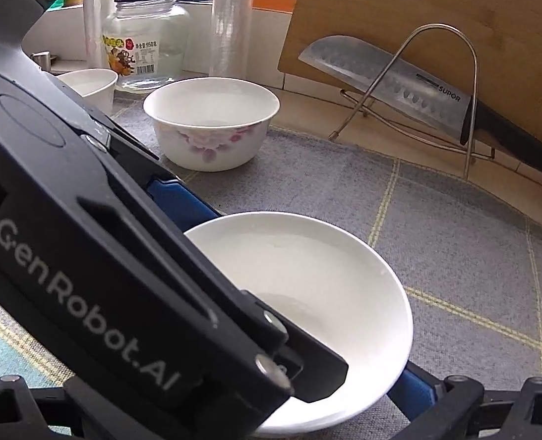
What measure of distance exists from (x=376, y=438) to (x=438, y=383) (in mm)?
83

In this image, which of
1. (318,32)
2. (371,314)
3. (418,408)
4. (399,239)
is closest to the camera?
(418,408)

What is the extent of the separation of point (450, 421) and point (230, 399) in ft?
0.164

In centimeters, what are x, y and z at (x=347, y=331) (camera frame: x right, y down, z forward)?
(3.4, 4.8, 15.4)

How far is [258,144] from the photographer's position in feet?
0.973

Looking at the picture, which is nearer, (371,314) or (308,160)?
(371,314)

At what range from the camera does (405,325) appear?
0.127m

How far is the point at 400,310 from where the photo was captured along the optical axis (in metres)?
0.134

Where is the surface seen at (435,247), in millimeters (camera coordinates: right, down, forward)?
(128, 19, 266)

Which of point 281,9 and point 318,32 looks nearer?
point 318,32

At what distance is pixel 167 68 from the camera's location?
1.455ft

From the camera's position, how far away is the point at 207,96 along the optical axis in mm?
337

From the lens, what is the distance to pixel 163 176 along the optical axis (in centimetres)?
16.2

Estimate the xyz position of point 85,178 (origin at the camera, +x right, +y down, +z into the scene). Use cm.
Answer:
(-3.1, -0.8, 5.6)

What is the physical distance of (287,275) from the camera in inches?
6.88

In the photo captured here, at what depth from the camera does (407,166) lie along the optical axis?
34.9cm

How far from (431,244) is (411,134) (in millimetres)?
145

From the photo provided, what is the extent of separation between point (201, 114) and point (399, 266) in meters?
0.225

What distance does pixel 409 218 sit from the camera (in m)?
0.289

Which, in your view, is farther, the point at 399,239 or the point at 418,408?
the point at 399,239

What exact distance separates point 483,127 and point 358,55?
138mm

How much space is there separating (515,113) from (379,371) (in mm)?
317

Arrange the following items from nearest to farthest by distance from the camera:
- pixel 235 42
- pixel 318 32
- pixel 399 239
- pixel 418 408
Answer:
pixel 418 408 < pixel 399 239 < pixel 318 32 < pixel 235 42
